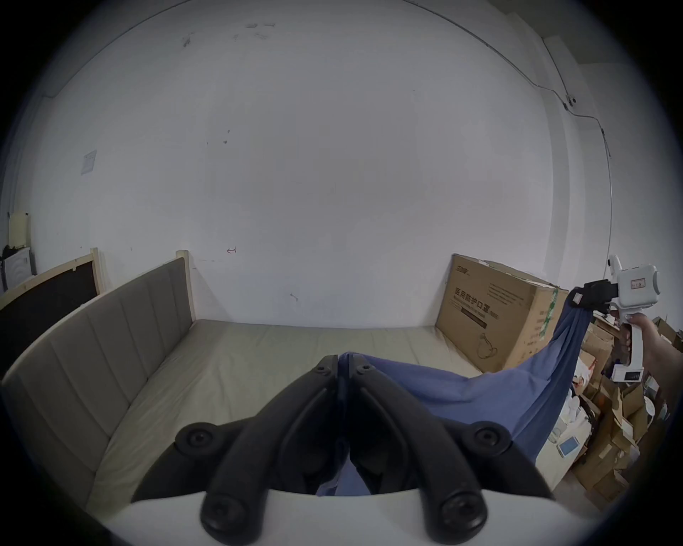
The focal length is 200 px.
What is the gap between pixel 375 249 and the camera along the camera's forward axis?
1032mm

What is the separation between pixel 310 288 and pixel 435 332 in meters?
0.821

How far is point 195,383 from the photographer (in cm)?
53.4

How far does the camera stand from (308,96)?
2.451ft

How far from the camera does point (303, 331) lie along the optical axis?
1.026 meters

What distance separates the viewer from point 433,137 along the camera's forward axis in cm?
89.8

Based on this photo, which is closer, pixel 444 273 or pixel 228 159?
pixel 228 159

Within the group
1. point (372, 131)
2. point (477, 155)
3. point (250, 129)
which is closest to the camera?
point (250, 129)

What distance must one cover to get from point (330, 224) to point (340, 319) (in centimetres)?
51.8

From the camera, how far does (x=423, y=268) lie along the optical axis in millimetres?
1116

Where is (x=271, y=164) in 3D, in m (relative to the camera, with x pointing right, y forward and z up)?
(-0.328, 0.827, 0.516)

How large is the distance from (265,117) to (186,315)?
106.2 cm

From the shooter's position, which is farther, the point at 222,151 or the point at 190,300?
the point at 190,300

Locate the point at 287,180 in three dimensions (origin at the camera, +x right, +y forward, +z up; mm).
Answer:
(-252, 862, 441)

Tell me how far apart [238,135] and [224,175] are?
0.212 m

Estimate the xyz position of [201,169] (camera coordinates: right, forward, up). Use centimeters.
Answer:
(-69.9, 75.9, 52.3)

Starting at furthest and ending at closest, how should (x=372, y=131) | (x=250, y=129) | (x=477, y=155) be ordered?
(x=477, y=155) → (x=372, y=131) → (x=250, y=129)

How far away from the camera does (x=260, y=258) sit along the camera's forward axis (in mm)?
943

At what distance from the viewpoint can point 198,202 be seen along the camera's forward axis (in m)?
0.804

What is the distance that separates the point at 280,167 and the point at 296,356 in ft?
2.831

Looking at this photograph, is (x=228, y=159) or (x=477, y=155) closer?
(x=228, y=159)

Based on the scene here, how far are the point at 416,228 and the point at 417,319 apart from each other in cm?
57.3

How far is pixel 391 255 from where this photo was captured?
3.467 ft
